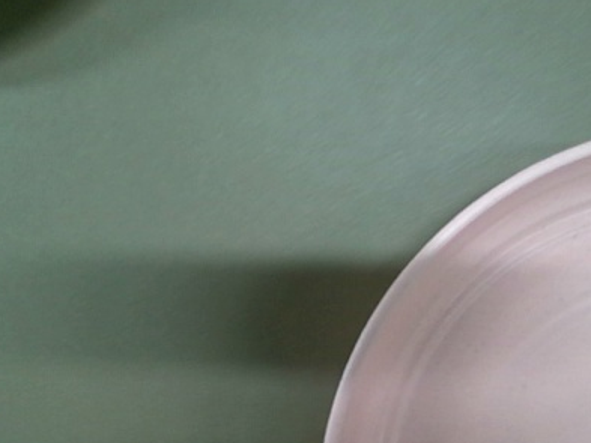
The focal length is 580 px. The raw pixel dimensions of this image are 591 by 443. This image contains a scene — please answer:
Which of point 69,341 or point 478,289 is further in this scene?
point 69,341

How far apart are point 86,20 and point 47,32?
1.1cm

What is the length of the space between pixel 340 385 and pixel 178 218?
0.206ft

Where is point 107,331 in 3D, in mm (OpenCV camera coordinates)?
(-52, 31, 168)

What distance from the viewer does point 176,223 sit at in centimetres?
16.4

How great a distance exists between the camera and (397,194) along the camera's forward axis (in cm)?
15.6

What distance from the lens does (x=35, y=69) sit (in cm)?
16.8

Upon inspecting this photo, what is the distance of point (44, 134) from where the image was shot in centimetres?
16.8

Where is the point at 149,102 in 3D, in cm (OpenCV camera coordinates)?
(-3.8, -3.1, 16.4)

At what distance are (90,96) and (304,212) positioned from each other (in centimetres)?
6.4

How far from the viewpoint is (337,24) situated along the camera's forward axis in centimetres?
15.7

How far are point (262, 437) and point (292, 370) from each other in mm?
22

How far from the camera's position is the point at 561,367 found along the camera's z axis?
148mm

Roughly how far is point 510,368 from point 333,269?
0.183 feet

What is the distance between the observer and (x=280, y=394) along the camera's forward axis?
0.530 ft

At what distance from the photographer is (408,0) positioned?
0.507 ft

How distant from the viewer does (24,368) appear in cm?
17.1

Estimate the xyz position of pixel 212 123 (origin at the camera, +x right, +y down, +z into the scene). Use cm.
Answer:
(-2.1, -2.6, 16.2)

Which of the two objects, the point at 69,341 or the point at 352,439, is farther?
the point at 69,341

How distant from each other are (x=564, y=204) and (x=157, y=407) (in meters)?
0.124
